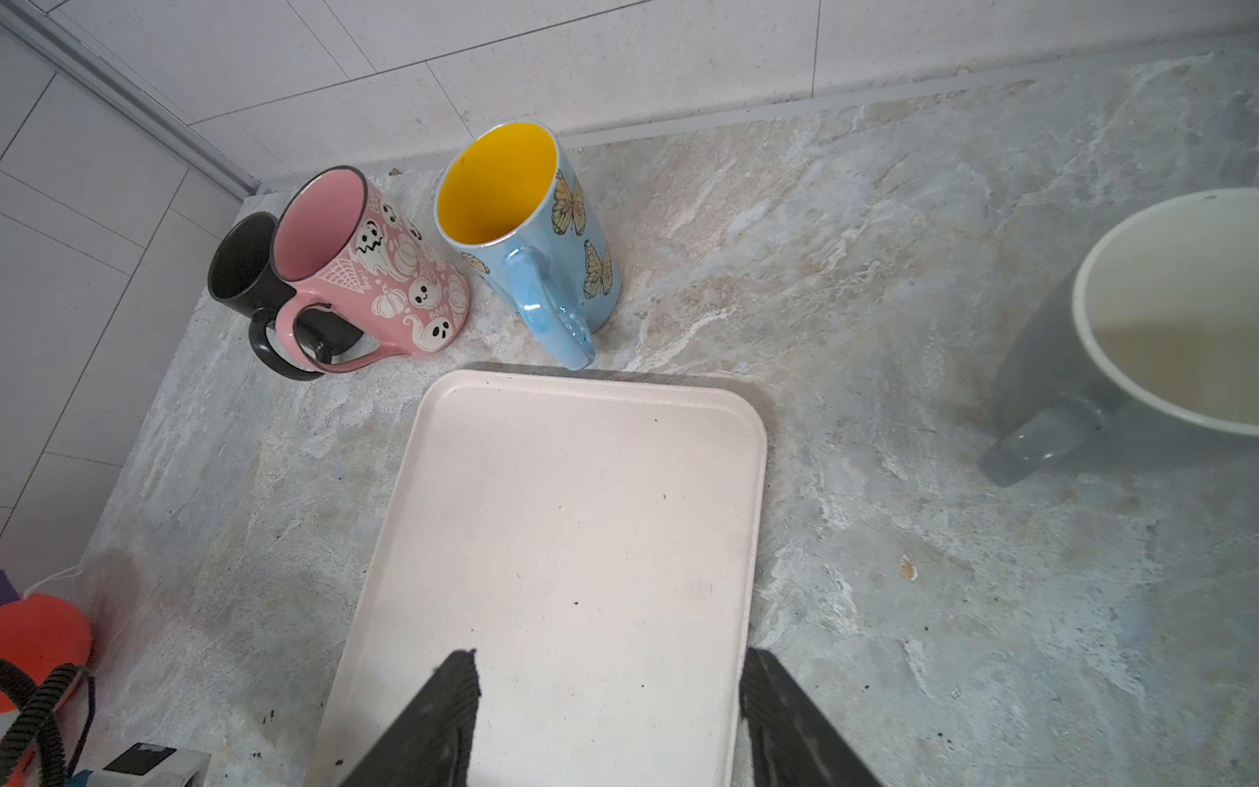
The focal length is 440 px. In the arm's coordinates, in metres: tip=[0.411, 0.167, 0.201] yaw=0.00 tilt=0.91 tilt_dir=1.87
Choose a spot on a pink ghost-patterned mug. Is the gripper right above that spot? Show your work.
Pink ghost-patterned mug: at (389, 286)
Spot straight below the gripper: (712, 638)
Offset right in the image: about -0.197 m
Offset up in the image: about 0.217 m
Image right, in the arm's axes = (cos(yaw), sin(yaw)) = (cos(0.00), sin(0.00)) = (1.000, 0.000)
Image up, in the arm's axes = (-sin(yaw), cos(yaw)) = (0.000, 1.000)
Move = offset right * image right + offset up * image up = -0.197 * (1.000, 0.000) + 0.217 * (0.000, 1.000) = (-0.197, 0.217) m
Goal = tip + move = (0.411, 0.167) + (-0.197, 0.217) = (0.214, 0.384) m
Distance to move = sqrt((-0.197)^2 + 0.217^2) = 0.293 m
Lined up (within 0.02 m)? 0.293 >= 0.02, so no
